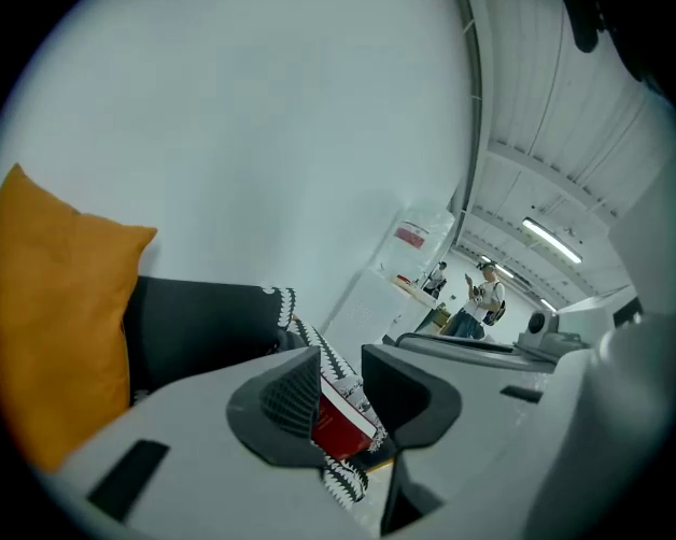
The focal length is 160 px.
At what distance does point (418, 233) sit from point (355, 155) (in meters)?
0.491

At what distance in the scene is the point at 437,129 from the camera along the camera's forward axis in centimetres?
74.6

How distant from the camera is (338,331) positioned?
37.66 inches

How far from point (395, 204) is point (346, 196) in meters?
0.417

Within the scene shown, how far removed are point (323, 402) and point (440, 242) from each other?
2.932 ft

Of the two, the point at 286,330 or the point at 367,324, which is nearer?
the point at 286,330

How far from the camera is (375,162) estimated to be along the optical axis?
57.8 centimetres

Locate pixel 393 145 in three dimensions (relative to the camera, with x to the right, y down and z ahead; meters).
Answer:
(0.242, -0.545, 0.586)

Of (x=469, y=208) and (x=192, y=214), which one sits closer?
(x=192, y=214)

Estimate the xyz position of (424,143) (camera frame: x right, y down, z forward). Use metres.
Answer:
(0.505, -0.738, 0.734)

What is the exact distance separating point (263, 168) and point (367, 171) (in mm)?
409

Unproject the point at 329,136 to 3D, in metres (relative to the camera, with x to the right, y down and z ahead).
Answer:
(-0.024, -0.394, 0.396)

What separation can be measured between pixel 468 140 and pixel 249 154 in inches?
91.96

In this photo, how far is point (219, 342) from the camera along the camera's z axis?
401 millimetres

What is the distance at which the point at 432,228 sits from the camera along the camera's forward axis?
0.753 meters

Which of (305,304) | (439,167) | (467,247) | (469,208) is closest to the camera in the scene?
(305,304)

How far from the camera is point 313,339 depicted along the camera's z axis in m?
0.570

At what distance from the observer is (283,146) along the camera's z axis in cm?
33.7

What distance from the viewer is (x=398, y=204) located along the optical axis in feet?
2.891

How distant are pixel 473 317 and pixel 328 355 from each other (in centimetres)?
217.3

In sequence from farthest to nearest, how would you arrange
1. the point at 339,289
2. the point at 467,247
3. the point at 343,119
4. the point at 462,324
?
the point at 467,247
the point at 462,324
the point at 339,289
the point at 343,119

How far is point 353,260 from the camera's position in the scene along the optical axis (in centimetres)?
85.2

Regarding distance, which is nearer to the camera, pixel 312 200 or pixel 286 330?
pixel 312 200
